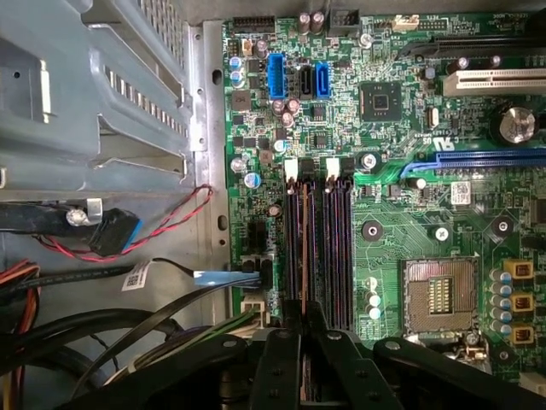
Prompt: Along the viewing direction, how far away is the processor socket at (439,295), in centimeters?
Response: about 19.2 centimeters

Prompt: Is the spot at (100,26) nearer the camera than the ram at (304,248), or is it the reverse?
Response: the spot at (100,26)

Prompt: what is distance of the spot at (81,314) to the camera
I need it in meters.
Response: about 0.157 meters

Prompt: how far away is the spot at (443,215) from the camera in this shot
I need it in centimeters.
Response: about 19.1 centimeters

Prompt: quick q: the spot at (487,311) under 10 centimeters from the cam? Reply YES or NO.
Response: NO

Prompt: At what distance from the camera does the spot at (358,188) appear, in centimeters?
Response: about 18.9 centimeters

